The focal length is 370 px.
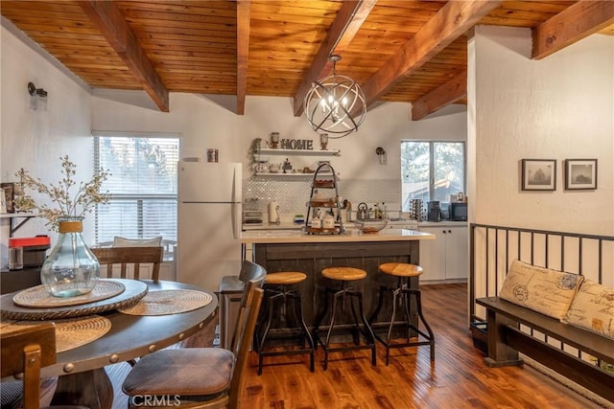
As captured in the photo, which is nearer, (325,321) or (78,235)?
(78,235)

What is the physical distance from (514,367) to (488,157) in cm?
180

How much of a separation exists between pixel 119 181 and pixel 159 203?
599mm

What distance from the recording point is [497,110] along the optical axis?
11.3ft

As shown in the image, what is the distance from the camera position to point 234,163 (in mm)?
4762

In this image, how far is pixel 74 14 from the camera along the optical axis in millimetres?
2934

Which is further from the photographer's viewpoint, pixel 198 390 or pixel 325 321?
pixel 325 321

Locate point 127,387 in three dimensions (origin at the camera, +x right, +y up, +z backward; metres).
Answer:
(-0.71, -0.72, -1.44)

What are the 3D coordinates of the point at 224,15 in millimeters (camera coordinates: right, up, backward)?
(-673, 1550, -2996)

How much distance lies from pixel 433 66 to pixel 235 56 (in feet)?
7.54

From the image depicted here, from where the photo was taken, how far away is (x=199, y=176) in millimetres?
4418

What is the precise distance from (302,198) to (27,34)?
3.57 m

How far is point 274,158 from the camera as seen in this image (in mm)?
5402

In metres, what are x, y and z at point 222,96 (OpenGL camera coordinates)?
(-1.22, 1.56, -5.25)

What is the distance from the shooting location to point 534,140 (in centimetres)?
354

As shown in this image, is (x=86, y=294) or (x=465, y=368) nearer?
(x=86, y=294)

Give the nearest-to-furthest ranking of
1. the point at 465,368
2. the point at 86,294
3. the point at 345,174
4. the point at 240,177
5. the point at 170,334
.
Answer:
the point at 170,334
the point at 86,294
the point at 465,368
the point at 240,177
the point at 345,174

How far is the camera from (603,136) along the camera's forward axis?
12.3 feet

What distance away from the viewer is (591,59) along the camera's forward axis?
3730 mm

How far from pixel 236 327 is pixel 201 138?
4.03 m

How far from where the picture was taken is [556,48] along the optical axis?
327 cm

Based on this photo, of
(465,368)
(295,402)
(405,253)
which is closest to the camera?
(295,402)

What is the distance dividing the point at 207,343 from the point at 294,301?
3.06 feet
